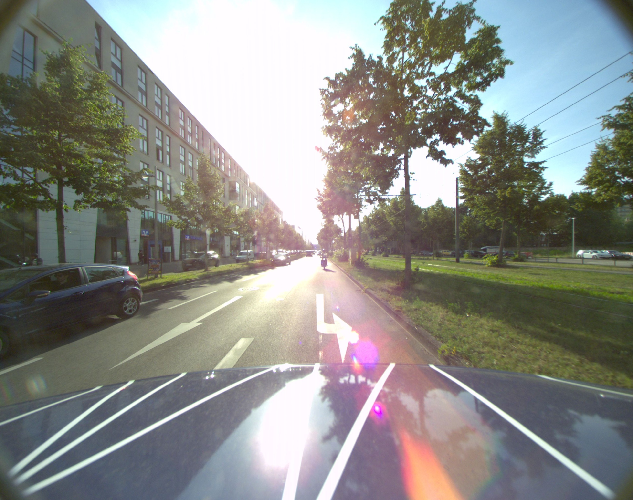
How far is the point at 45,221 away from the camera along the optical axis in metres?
17.7

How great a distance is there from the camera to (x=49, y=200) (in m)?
7.13

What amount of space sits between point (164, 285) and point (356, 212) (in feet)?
43.6

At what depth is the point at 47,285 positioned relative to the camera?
4136mm

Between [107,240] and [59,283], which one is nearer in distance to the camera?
[59,283]

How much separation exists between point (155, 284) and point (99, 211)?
4.19 m

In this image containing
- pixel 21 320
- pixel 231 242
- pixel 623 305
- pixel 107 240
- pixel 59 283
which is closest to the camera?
pixel 21 320

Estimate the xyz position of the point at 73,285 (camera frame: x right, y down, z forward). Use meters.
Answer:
(-5.31, 0.72, 4.83)

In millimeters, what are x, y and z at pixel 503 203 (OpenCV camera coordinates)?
(12960, -3408, 15497)

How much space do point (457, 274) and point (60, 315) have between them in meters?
16.6

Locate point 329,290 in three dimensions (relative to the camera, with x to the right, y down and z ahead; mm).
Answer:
(490, 1595, 9282)

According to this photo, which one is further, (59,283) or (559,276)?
(559,276)

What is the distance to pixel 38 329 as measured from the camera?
152 inches

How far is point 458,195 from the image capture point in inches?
880

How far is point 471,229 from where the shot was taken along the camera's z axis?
35451 millimetres

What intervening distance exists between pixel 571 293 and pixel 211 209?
20531mm

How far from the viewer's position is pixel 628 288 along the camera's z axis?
8596 mm

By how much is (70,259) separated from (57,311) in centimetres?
2279

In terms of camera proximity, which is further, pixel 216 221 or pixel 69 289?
pixel 216 221

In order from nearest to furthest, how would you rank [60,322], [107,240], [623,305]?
[60,322]
[623,305]
[107,240]

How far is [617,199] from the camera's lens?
17169mm

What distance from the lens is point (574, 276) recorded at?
12.0 metres

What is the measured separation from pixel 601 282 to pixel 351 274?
1120 centimetres
